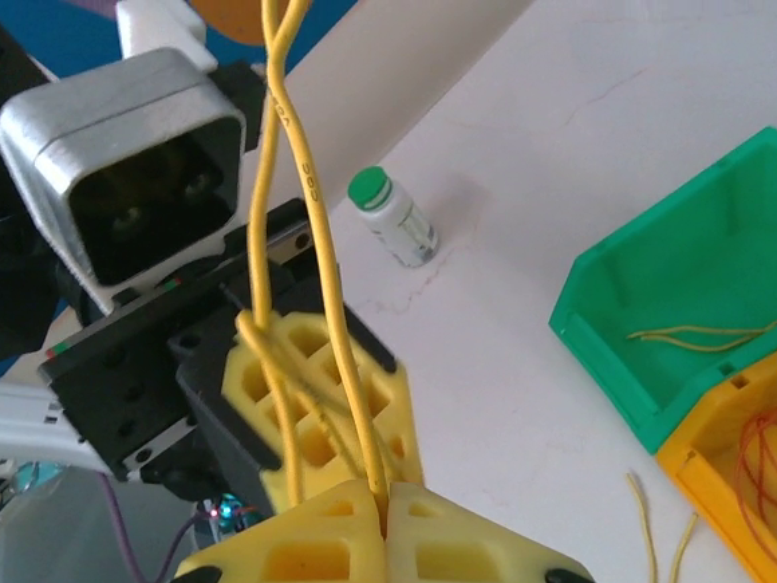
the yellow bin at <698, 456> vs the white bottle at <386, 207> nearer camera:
the yellow bin
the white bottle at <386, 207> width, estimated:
4.5 cm
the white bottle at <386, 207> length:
11.3 cm
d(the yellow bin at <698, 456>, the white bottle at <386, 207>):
30.4 cm
